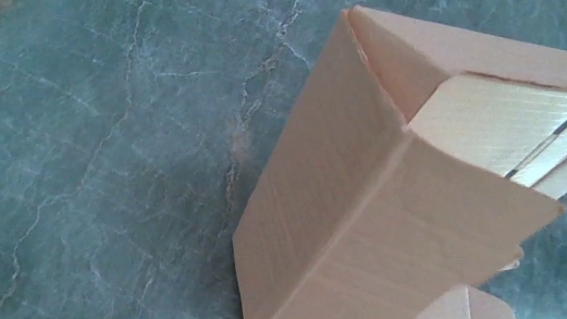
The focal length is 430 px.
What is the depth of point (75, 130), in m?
0.154
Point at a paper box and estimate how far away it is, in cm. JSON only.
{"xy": [364, 151], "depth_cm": 9.8}
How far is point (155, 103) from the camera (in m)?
0.171
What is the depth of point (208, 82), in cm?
18.5
